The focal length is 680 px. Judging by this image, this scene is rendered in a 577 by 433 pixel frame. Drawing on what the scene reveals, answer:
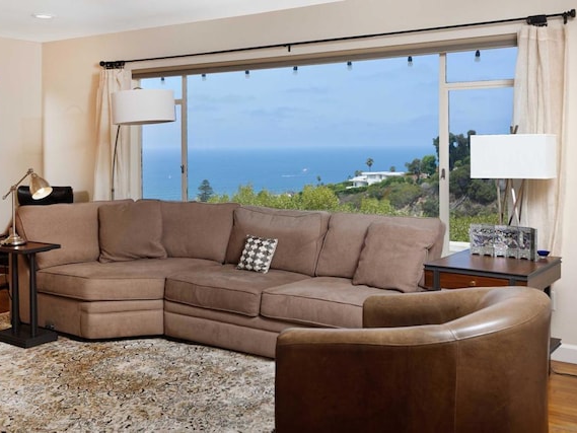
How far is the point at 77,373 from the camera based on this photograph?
157 inches

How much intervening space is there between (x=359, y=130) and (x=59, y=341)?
8.99 ft

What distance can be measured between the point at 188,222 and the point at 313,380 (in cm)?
342

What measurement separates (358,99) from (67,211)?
2412mm

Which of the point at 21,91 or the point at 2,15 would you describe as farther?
the point at 21,91

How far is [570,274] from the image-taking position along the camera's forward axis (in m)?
4.34

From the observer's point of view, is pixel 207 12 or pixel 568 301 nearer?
pixel 568 301

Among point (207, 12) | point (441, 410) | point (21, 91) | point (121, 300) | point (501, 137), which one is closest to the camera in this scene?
point (441, 410)

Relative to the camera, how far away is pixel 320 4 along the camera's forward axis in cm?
521

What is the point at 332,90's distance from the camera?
5.52 m

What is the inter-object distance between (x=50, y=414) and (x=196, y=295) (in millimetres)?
1336

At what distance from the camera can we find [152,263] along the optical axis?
16.5 ft

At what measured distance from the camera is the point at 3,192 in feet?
22.2

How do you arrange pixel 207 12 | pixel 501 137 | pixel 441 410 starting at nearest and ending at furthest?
pixel 441 410 < pixel 501 137 < pixel 207 12

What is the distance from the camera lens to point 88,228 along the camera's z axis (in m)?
5.23

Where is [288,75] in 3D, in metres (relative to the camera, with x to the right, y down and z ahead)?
(0.00, -1.19, 5.74)

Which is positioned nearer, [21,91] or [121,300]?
[121,300]

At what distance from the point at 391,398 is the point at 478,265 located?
1987 mm

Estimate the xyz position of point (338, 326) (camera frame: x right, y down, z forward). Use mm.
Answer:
(283, 625, 3897)

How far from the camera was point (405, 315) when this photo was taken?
265 centimetres

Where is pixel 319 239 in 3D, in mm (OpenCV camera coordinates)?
(218, 162, 4734)

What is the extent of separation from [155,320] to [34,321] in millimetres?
814

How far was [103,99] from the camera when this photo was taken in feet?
20.9
